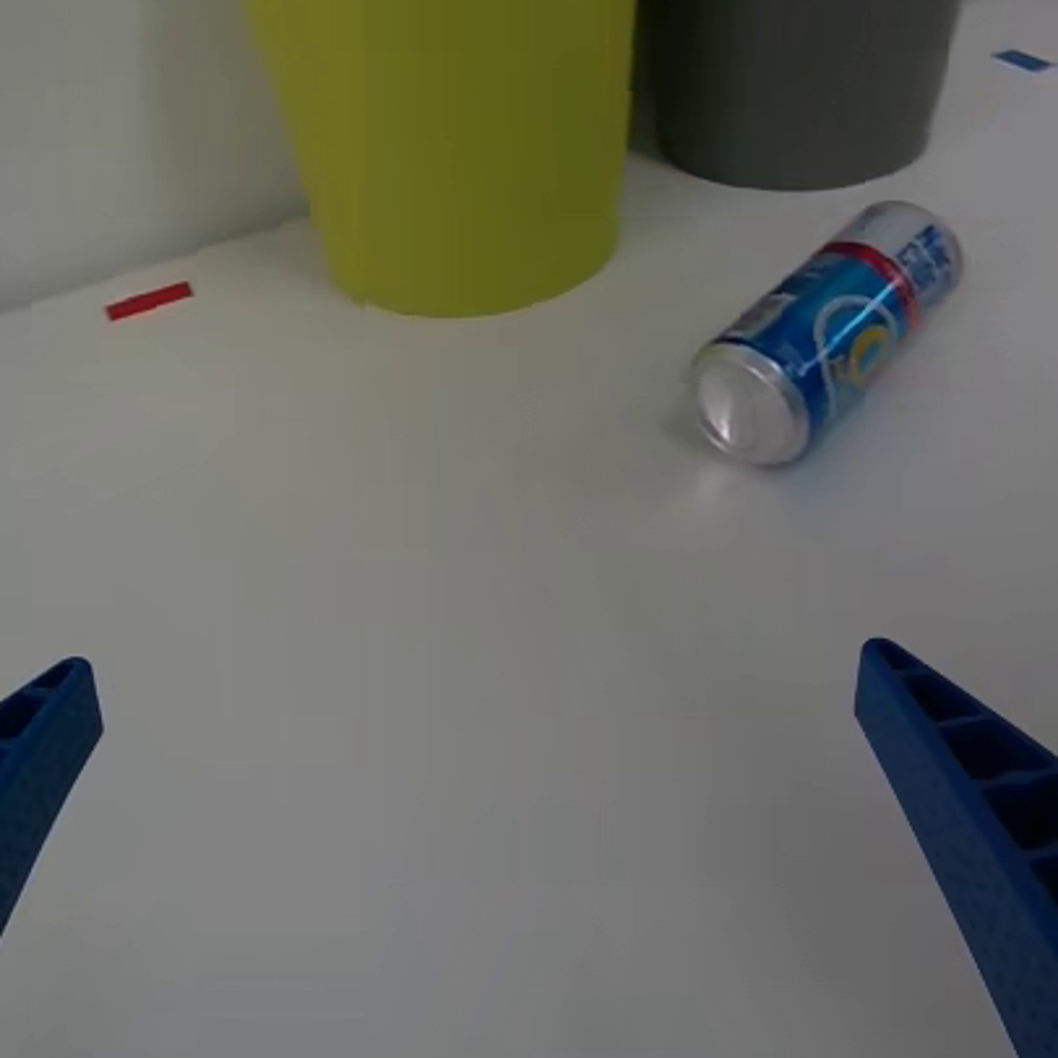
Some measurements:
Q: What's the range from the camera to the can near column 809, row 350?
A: 37.1 cm.
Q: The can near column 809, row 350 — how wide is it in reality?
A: 5.1 cm.
